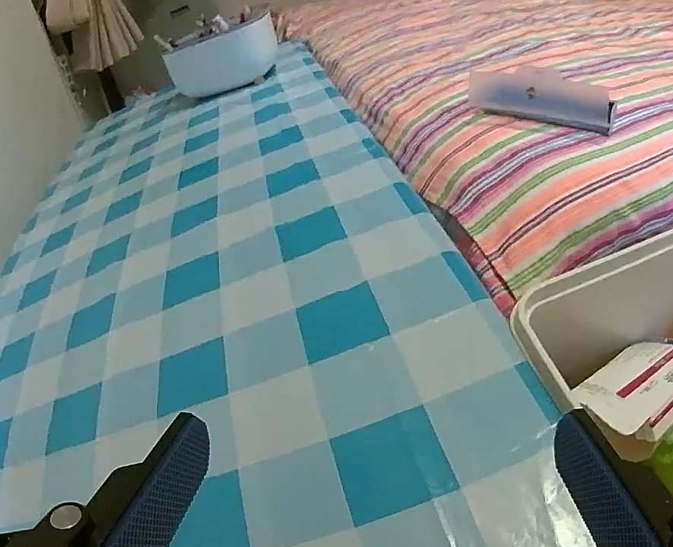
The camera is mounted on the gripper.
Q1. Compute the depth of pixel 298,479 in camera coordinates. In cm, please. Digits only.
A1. 23.4

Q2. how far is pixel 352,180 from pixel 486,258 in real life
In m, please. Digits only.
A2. 0.153

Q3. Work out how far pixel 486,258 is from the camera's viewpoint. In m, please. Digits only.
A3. 0.364

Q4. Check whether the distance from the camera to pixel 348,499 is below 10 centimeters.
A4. No

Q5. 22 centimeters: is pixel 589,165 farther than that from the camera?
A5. Yes

